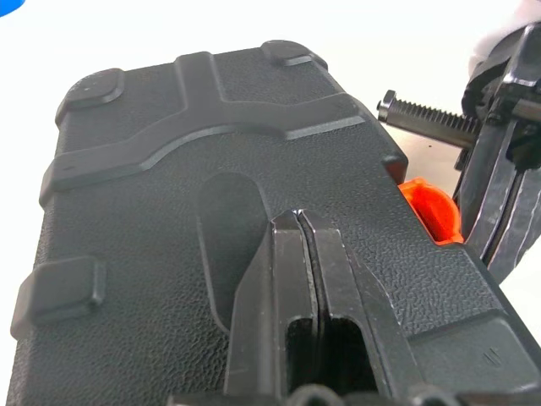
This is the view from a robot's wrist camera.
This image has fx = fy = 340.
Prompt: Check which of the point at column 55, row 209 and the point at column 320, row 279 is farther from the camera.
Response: point at column 55, row 209

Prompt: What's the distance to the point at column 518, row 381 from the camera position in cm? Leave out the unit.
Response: 7.6

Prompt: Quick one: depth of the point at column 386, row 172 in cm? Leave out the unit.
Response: 11.1

